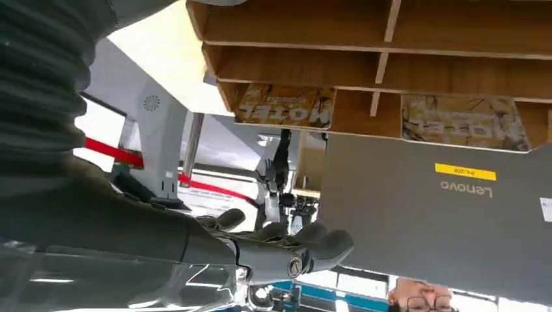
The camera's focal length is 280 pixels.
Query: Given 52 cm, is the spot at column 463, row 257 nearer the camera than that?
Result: Yes.
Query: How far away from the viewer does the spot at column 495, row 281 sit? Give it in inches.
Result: Roughly 13 in.
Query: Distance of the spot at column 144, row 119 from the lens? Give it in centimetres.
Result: Roughly 145 cm.
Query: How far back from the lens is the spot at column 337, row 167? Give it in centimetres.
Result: Roughly 38 cm.
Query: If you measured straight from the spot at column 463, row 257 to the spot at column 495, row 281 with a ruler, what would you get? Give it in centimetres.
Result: Roughly 4 cm.
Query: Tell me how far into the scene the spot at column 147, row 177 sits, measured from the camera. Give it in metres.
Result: Roughly 1.38 m.
